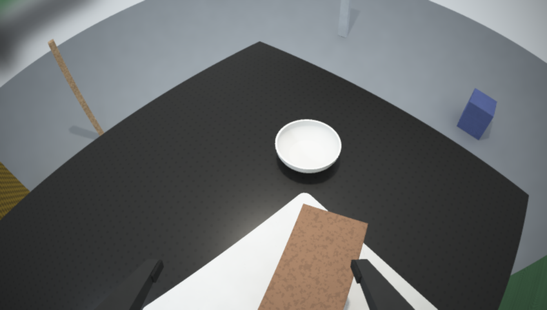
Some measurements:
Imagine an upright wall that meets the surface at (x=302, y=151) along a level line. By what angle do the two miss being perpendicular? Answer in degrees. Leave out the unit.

0

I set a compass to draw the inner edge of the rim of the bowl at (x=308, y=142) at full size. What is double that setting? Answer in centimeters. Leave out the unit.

11.8

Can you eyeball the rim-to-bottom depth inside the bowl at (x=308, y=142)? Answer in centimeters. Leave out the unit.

3.4

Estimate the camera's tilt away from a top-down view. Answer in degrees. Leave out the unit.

39

